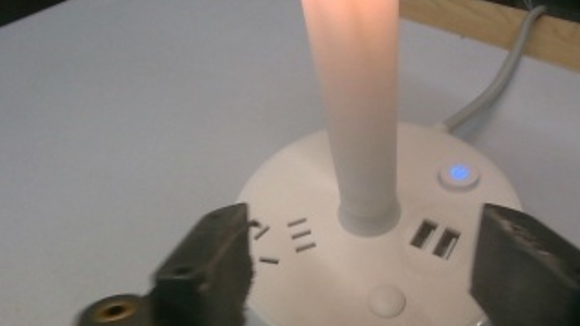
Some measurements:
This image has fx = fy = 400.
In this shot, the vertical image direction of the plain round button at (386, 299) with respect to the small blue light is down.
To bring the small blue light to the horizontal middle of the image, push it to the left.
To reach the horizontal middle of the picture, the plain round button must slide left.
